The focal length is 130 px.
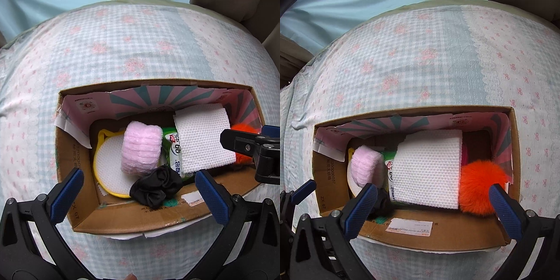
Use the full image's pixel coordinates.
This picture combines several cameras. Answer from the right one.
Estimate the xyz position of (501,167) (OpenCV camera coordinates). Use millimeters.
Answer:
(106, 35, 146)

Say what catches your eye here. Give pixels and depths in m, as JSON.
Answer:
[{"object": "orange pom-pom", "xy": [481, 187], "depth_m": 0.135}, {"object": "shipping label", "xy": [408, 228], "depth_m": 0.160}]

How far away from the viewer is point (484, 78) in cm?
21.8

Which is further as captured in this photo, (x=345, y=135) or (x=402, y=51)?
(x=402, y=51)

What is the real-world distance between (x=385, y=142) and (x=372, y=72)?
19.0 cm

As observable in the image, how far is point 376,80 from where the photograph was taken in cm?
28.2

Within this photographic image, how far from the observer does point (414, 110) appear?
0.483 feet

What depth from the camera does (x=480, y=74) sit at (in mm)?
221

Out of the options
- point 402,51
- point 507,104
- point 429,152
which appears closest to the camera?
point 429,152

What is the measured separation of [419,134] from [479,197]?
122 millimetres

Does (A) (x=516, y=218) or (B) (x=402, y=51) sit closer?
(A) (x=516, y=218)

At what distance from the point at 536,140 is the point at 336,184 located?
1.347 ft

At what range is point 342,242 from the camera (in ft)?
0.149

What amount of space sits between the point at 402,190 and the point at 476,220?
0.120m

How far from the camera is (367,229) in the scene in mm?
152

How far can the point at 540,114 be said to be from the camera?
179 millimetres

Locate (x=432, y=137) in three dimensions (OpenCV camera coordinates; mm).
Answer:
(17, -3, 185)

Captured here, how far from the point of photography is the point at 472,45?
0.231 metres
